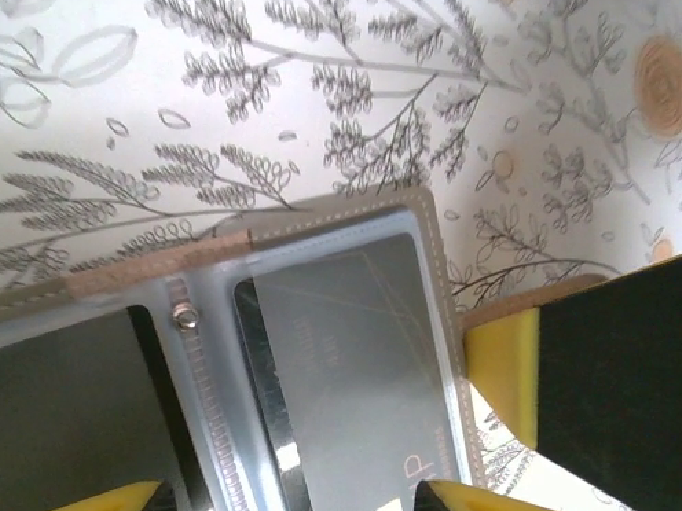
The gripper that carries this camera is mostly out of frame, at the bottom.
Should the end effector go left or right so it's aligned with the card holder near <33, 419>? It's left for the card holder near <33, 419>.
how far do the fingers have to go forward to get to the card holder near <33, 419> 15 millimeters ahead.
